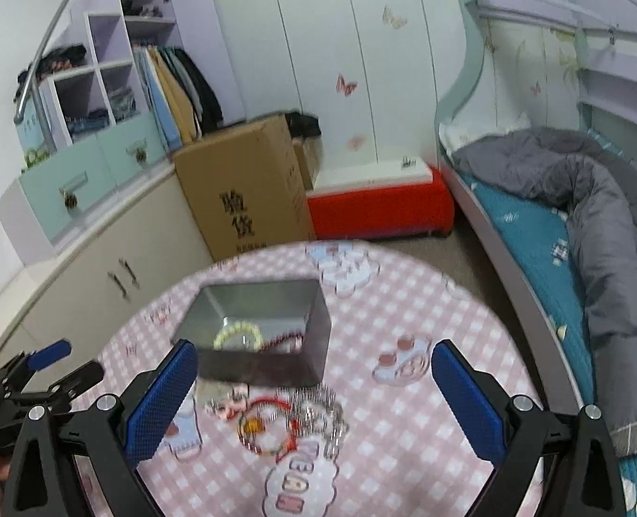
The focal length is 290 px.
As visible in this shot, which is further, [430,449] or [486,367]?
[486,367]

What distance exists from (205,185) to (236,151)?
0.702 ft

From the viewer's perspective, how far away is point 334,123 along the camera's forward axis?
1574 millimetres

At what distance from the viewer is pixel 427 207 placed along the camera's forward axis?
1.438 meters

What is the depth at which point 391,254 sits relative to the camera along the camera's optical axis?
1.302 feet

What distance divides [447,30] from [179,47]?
4.849 feet

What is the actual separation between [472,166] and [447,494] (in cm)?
133.6

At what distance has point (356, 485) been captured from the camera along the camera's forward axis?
175 millimetres

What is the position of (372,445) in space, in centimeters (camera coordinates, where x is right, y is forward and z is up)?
(4.5, 20.2, -15.4)

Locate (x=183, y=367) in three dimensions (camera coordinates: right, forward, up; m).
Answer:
(-0.050, 0.094, -0.040)

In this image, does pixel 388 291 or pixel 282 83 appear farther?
pixel 282 83

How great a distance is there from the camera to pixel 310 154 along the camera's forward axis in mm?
1544

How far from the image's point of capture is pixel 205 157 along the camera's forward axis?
1032 mm

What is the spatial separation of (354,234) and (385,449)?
4.670 feet

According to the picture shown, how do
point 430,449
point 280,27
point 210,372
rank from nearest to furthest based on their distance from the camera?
point 430,449, point 210,372, point 280,27

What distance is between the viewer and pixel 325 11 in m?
1.164

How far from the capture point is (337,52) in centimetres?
131.5

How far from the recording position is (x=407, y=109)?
146.4 centimetres

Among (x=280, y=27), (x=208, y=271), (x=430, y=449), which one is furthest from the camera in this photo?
(x=280, y=27)

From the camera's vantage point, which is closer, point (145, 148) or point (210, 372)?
point (210, 372)

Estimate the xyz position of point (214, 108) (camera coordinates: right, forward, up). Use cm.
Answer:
(-57.4, 139.0, 83.6)

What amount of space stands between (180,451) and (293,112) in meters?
1.431

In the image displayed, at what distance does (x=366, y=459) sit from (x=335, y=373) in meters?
0.095
